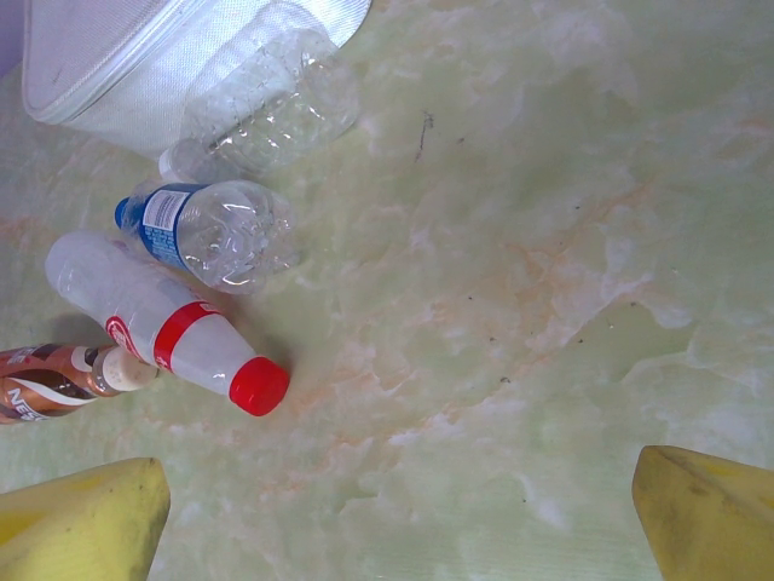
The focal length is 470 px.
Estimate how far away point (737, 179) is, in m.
0.18
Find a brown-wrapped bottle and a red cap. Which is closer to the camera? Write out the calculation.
Brown-wrapped bottle: pixel (46, 380), depth ≈ 33.0 cm
Red cap: pixel (259, 386), depth ≈ 25.7 cm
Depths: 25.7 < 33.0
Closer to the camera: red cap
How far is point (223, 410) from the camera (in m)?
0.30
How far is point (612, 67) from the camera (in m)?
0.21
